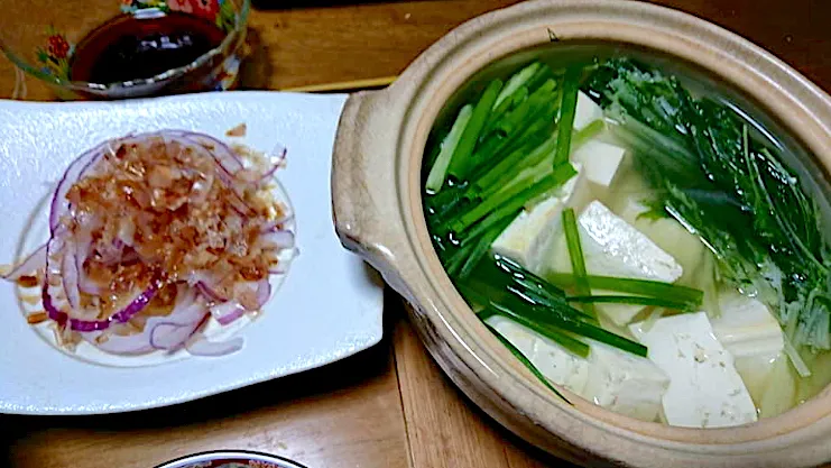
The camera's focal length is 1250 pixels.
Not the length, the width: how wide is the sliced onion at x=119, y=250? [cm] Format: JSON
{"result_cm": 10.4}
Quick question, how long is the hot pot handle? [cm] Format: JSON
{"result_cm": 8.1}
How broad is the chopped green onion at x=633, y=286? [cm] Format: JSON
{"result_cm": 0.7}
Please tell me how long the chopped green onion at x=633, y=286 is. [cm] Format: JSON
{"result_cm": 7.1}
